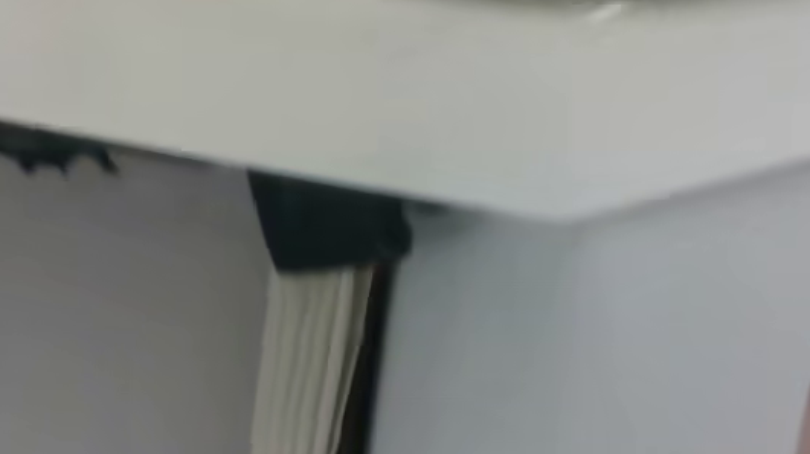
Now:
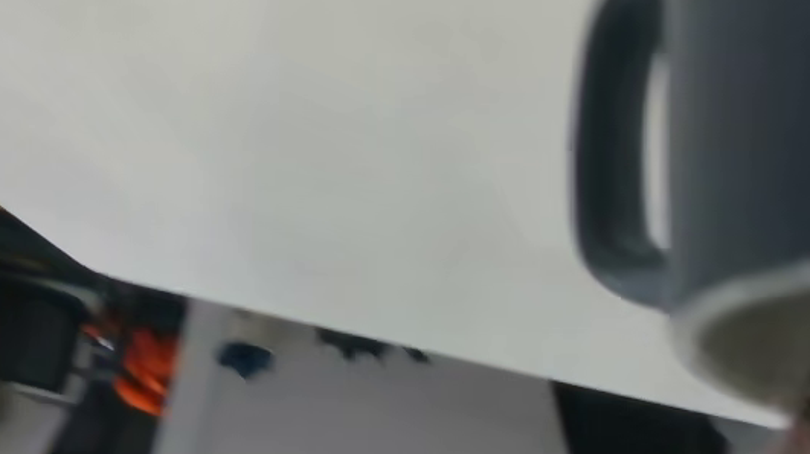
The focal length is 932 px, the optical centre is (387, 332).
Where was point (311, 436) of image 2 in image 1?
out of view
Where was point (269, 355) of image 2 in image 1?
out of view
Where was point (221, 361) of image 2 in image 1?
out of view
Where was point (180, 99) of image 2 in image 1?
out of view
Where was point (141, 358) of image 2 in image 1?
out of view
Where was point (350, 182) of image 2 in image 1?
out of view
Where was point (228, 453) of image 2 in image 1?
out of view
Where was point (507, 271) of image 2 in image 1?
[134, 10]
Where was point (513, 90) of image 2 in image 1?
out of view
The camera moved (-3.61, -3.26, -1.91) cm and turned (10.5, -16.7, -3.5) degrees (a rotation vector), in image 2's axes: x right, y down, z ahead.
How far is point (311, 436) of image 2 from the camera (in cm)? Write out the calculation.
In image 1: out of view, so can't triangulate
Depth by eye ≈ 158.0 cm
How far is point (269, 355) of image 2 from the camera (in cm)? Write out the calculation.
In image 1: out of view, so can't triangulate
Depth by eye ≈ 161.7 cm
